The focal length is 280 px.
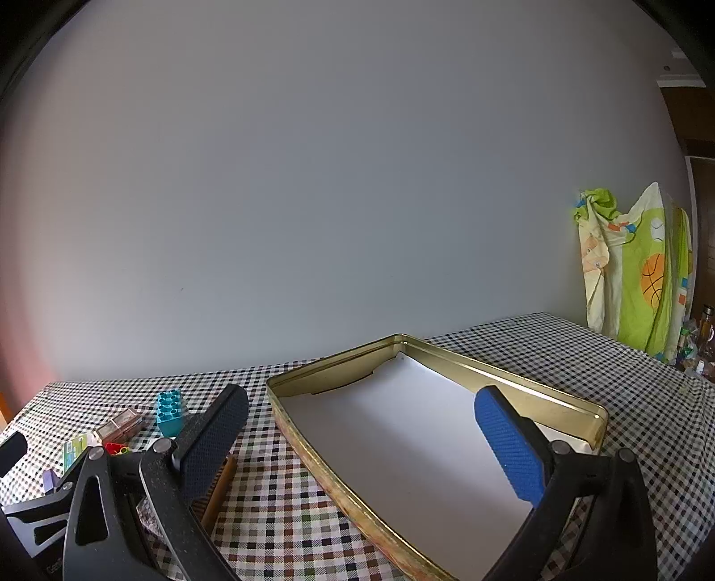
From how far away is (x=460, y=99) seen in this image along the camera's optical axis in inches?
15.43

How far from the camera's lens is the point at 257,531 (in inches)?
5.70

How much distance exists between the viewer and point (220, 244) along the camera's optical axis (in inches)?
14.83

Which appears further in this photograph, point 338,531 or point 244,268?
point 244,268

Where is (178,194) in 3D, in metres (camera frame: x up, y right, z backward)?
(0.176, -0.286, -0.339)

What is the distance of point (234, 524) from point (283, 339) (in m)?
0.310

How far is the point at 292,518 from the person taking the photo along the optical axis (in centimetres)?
16.2

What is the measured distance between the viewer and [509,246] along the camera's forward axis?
49.5 cm

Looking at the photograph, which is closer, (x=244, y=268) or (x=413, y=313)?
(x=244, y=268)

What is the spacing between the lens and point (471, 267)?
484mm

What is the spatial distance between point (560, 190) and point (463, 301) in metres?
0.398

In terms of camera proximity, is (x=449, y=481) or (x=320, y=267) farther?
(x=320, y=267)

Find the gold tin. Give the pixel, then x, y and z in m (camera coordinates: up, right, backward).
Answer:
[532,393], at (-0.086, 0.170, -0.224)

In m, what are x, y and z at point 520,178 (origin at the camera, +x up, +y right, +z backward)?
(0.266, 0.337, -0.462)

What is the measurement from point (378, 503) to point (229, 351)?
345 mm

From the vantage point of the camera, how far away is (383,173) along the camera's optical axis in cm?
40.6

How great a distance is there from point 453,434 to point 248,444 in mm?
210

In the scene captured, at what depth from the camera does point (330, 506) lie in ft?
0.575
